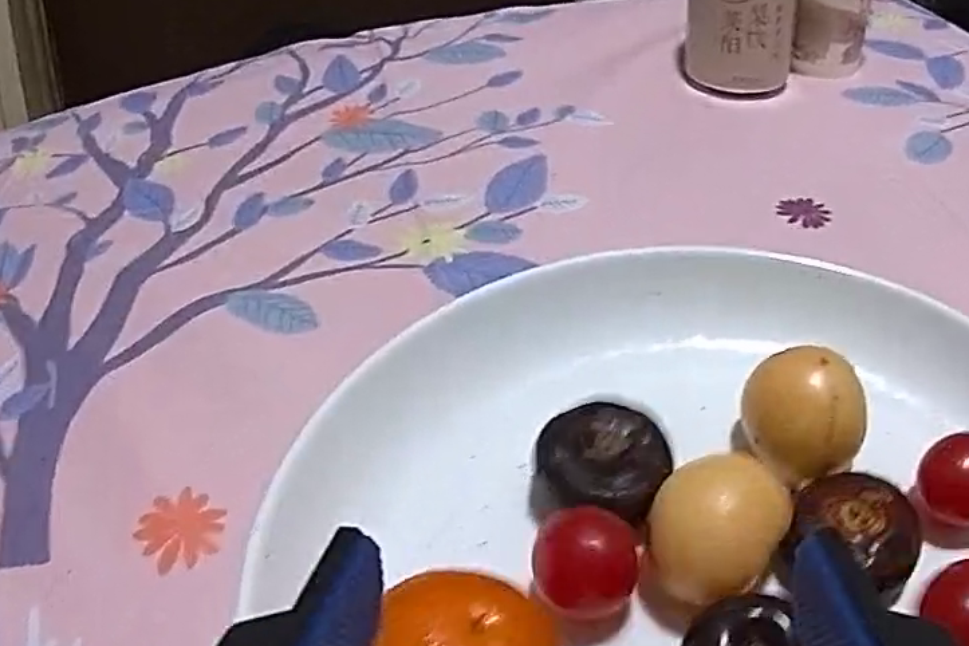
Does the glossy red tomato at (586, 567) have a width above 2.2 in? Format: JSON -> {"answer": false}
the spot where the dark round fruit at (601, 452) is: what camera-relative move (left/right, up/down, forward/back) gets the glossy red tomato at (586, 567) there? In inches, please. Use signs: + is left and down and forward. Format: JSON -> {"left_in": -0.2, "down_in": -1.0, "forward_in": 1.3}
